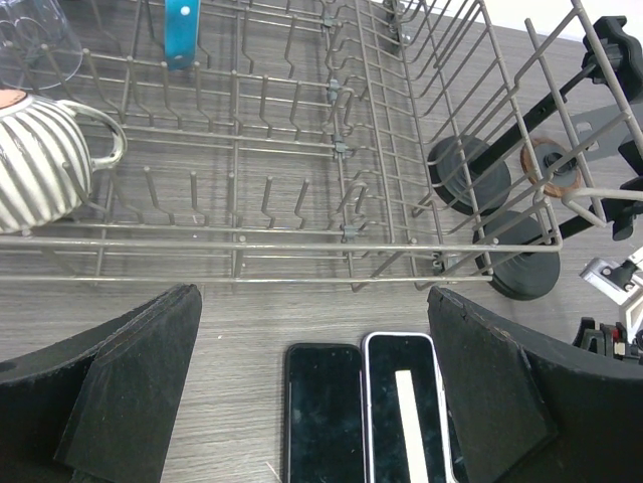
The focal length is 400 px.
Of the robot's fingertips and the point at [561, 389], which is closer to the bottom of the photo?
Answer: The point at [561, 389] is closer to the bottom edge than the robot's fingertips.
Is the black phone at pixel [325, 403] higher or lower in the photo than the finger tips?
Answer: In the photo, the black phone at pixel [325, 403] appears lower than the finger tips.
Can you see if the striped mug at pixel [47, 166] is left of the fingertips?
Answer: yes
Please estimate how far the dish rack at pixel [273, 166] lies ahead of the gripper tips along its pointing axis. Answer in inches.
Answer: The dish rack at pixel [273, 166]: 10.2 inches.
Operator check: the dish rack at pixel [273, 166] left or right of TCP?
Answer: Left for the dish rack at pixel [273, 166].
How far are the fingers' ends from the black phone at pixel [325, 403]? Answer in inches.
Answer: Approximately 9.3 inches.
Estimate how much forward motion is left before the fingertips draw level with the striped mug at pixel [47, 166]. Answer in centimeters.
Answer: 12.1 centimeters from the fingertips.
